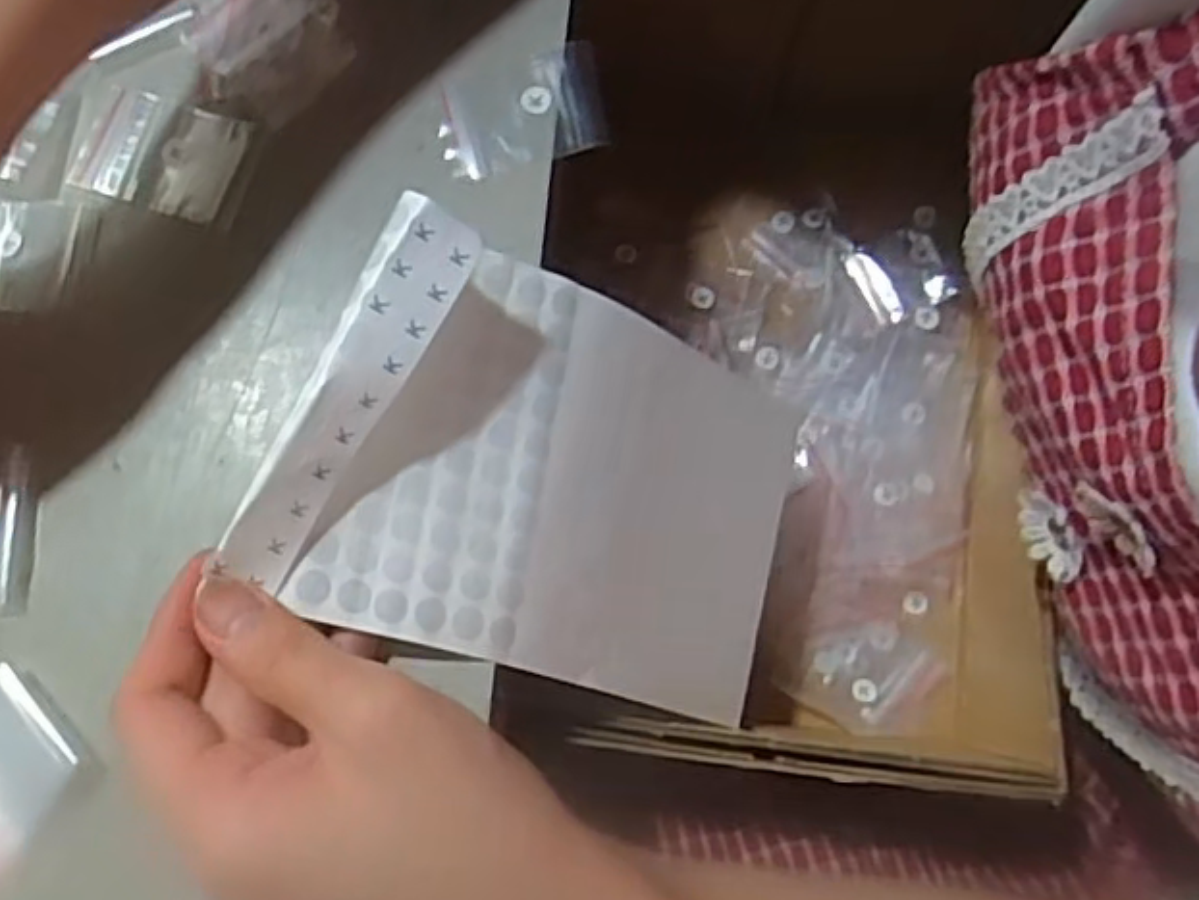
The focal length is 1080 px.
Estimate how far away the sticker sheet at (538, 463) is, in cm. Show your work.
Edges: (300, 395), (758, 637)
Physical size ≈ 16.4 cm
Apparent size = √((758 − 300)² + (637 − 395)²) = 518 px
Distance from the camera = focal length × physical size / apparent size = 1080 × 16.4 / 518 = 34.2 cm
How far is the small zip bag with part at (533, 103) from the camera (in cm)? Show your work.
Edges: (438, 135), (600, 94)
Physical size ≈ 5.6 cm
Apparent size = √((600 − 438)² + (135 − 94)²) = 167 px
Distance from the camera = focal length × physical size / apparent size = 1080 × 5.6 / 167 = 36.2 cm
